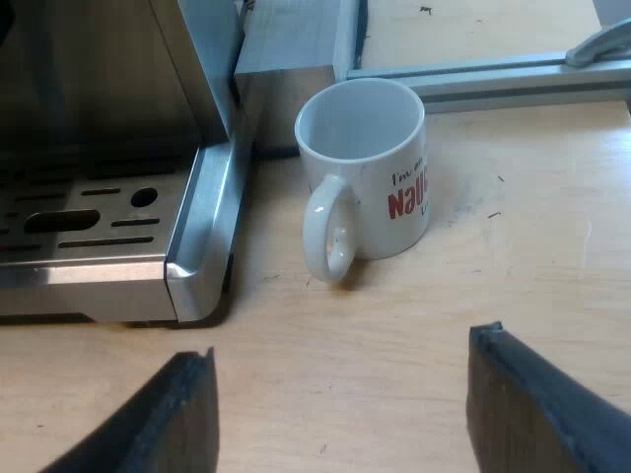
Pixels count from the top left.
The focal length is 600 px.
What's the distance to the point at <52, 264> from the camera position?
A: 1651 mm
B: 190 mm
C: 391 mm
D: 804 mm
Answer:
C: 391 mm
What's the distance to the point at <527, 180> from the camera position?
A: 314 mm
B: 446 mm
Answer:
B: 446 mm
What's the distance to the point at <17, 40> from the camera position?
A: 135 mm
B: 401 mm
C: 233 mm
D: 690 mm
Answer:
B: 401 mm
